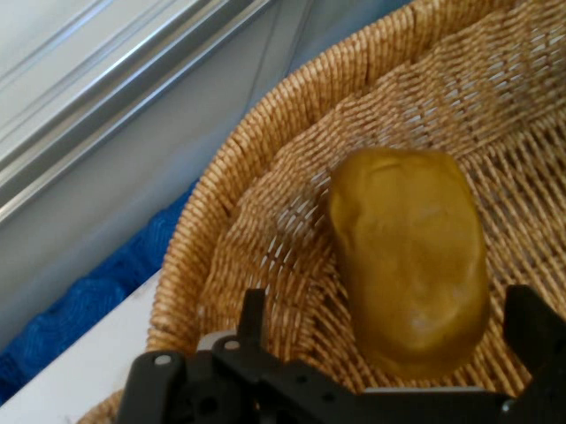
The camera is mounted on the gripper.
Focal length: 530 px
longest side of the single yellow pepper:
8.3 cm
